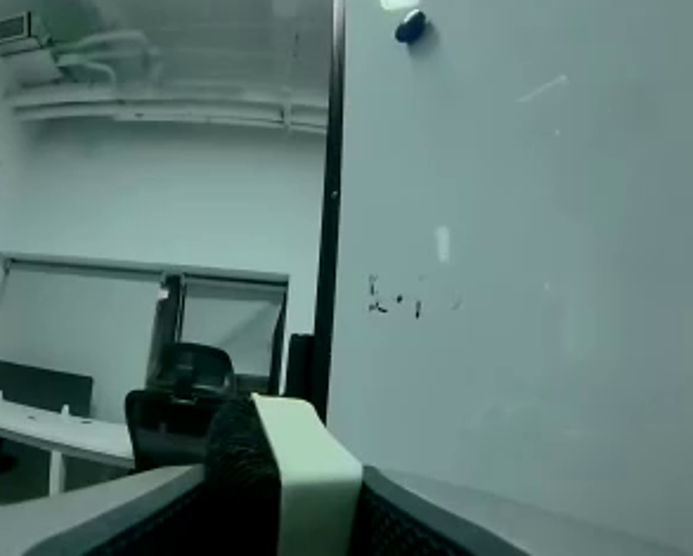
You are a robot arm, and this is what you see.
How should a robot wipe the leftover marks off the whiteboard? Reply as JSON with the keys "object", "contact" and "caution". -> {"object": "whiteboard", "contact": "press a soft felt surface flat against the board and sweep it over the marks", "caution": "use light, even pressure so the board is not scratched or pushed over"}
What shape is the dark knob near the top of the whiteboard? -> Rounded, roughly oval
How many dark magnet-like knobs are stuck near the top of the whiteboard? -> Just one
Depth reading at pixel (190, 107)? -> around 7.0 feet
